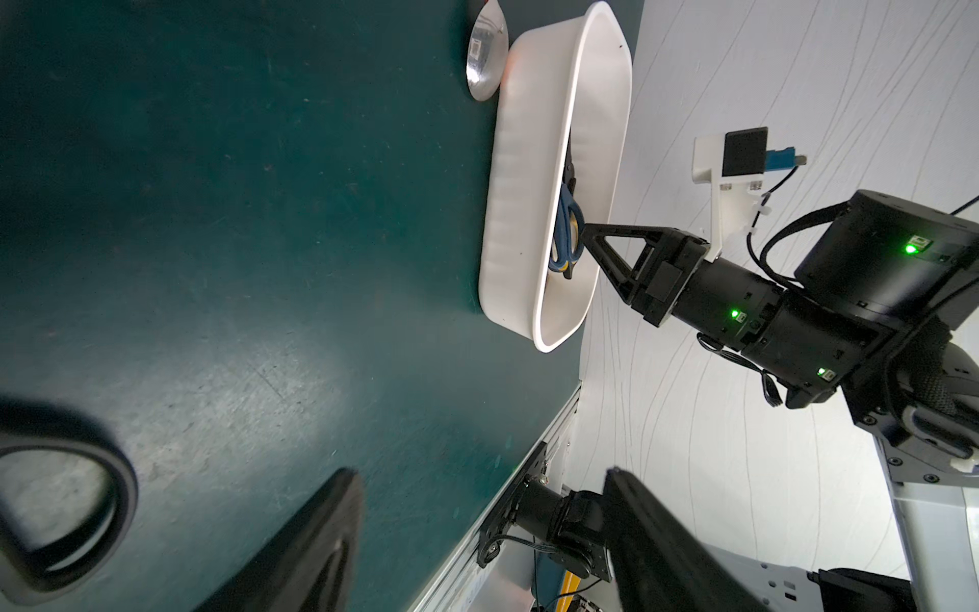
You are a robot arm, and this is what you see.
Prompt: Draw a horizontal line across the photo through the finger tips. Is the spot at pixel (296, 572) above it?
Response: no

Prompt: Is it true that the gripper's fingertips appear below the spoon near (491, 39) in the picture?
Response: yes

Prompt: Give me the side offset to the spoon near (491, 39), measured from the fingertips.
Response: right: 0.004 meters

